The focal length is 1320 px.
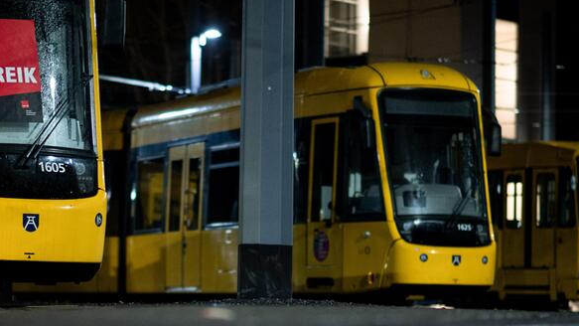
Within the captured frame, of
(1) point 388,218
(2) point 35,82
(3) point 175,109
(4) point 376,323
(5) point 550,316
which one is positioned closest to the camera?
(4) point 376,323

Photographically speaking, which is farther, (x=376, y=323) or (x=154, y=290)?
(x=154, y=290)

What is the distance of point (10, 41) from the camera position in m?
11.7

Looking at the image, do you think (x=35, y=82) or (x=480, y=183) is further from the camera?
(x=480, y=183)

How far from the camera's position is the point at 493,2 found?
2821cm

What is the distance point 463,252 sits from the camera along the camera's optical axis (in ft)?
57.0

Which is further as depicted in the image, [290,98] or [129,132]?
[129,132]

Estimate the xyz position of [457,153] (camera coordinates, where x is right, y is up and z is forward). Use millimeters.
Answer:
(2202, 122, 17515)

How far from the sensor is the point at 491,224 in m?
18.0

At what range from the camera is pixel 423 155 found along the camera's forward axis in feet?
56.7

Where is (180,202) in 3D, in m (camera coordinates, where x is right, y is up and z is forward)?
(-1.60, -0.57, 19.29)

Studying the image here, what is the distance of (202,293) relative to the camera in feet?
61.4

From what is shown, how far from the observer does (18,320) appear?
4.50 metres

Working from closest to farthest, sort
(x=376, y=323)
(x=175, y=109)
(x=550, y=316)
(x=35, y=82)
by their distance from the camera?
(x=376, y=323) < (x=550, y=316) < (x=35, y=82) < (x=175, y=109)

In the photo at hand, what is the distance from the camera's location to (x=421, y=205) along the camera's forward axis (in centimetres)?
1703

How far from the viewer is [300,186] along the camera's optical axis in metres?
17.4

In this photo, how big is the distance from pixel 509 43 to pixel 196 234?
95.2 ft

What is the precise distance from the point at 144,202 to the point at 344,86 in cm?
448

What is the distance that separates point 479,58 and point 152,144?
21459mm

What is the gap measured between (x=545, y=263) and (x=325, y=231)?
8.17 meters

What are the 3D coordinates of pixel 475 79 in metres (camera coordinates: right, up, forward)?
(5.62, 2.54, 40.47)

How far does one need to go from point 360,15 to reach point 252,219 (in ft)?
109

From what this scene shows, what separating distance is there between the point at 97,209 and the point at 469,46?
2994 centimetres
